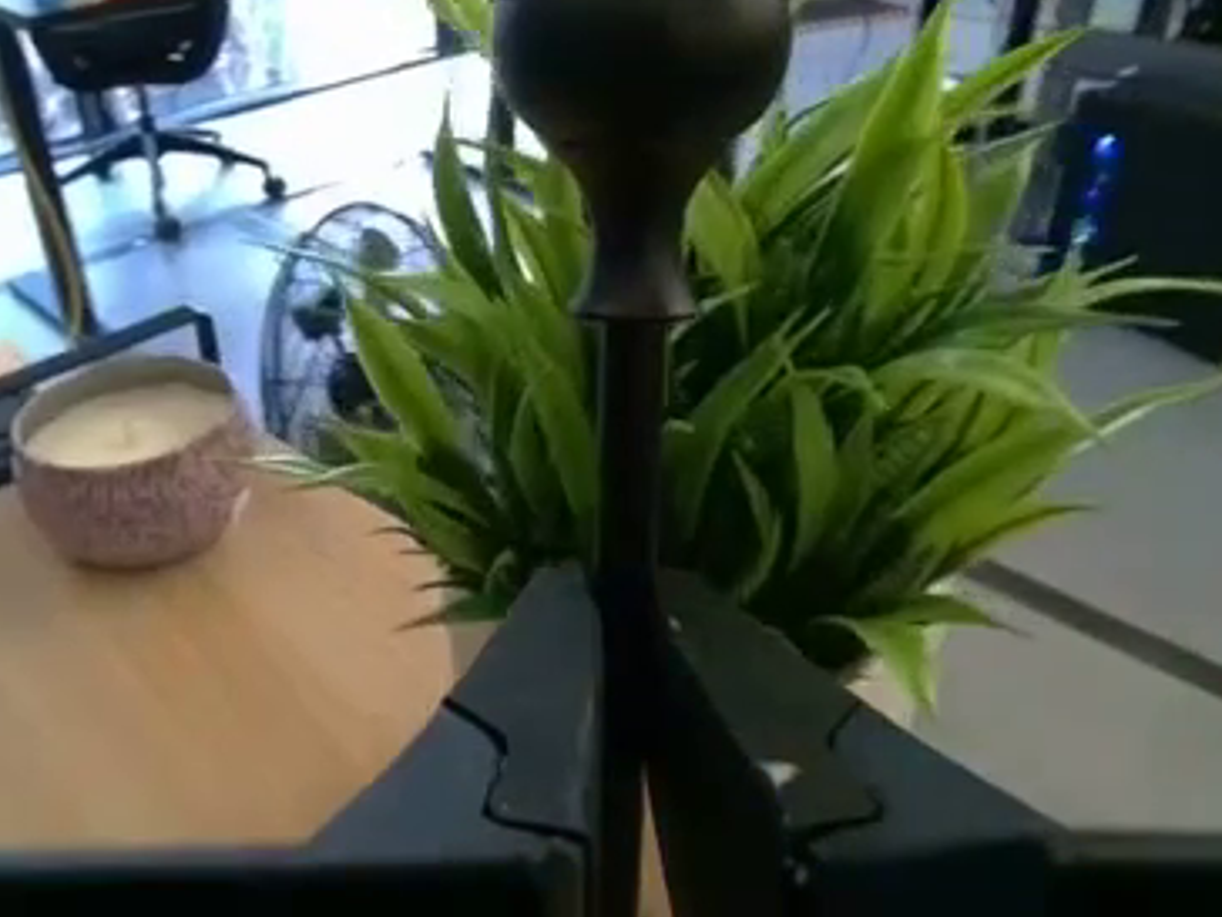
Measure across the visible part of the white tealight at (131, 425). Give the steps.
Real size ≈ 5.2 cm
Opposite edges: (29, 442), (228, 409)
Apparent size = √((228 − 29)² + (442 − 409)²) = 202 px
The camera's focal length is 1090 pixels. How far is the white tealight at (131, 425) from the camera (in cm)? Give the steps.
Depth = focal length × real size ÷ apparent size = 1090 × 5.2 ÷ 202 = 28.1 cm
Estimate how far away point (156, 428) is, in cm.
29.4
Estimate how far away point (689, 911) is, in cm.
8.1
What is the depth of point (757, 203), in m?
0.13
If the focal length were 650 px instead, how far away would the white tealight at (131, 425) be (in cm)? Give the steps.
Depth = focal length × real size ÷ apparent size = 650 × 5.2 ÷ 202 = 16.7 cm
